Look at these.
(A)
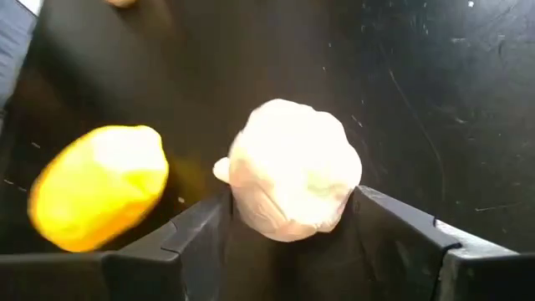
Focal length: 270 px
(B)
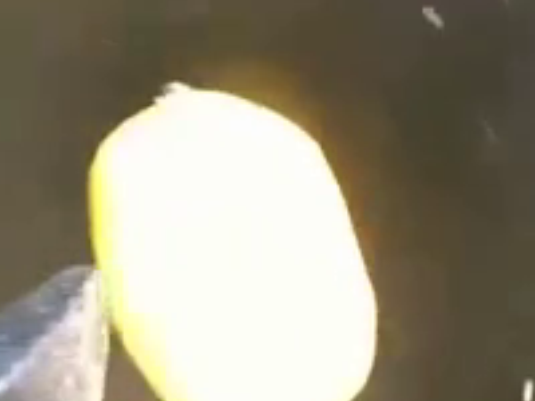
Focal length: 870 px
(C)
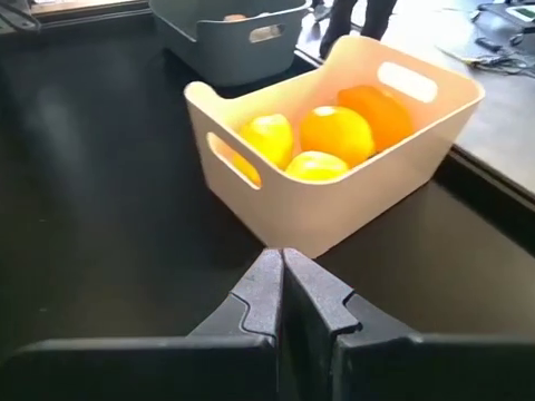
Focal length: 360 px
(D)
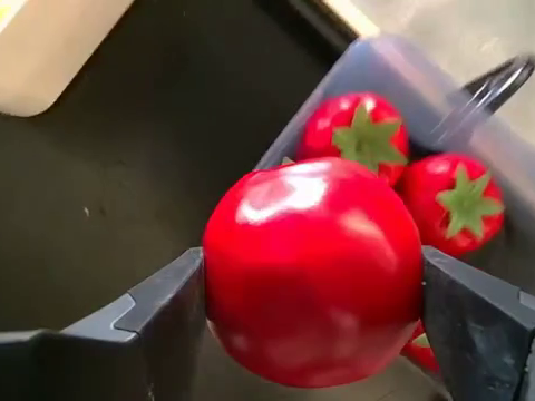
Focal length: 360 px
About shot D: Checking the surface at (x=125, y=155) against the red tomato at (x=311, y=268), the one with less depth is the red tomato at (x=311, y=268).
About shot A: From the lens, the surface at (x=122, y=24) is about 0.245m away.
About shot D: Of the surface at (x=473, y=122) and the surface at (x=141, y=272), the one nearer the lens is the surface at (x=473, y=122).
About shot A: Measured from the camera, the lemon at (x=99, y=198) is 0.130m away.
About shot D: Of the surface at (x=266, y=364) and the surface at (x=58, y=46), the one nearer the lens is the surface at (x=266, y=364).
